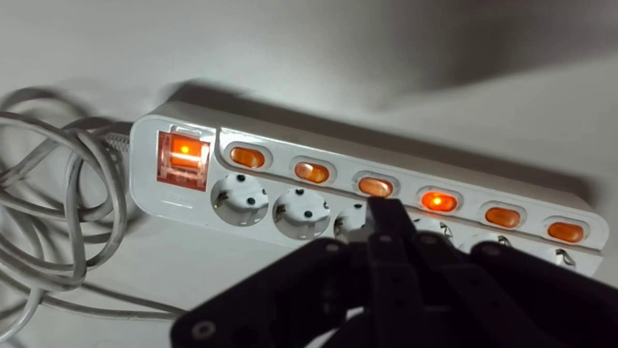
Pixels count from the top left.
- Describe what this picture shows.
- A black gripper is over a white power strip with a row of orange switches and round sockets, and its grey cable lies coiled at the left on a pale surface.
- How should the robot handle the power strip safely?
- Press switches gently; keep metal out of the sockets.
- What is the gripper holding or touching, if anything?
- Nothing clearly held; it's at or just above the power strip.
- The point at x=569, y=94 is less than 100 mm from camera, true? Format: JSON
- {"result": false}
